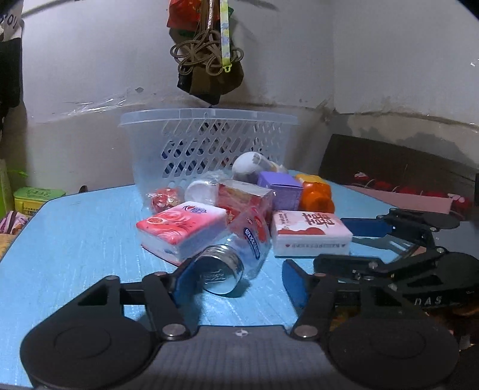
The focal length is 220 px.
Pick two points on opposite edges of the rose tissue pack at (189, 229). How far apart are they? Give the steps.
Actual size ≈ 8.1 cm
Opposite edges: (145, 249), (226, 214)
Size in the image = √((226 − 145)² + (249 − 214)²) = 88 px
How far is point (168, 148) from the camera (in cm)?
25.8
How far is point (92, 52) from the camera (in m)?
0.677
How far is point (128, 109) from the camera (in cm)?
86.9
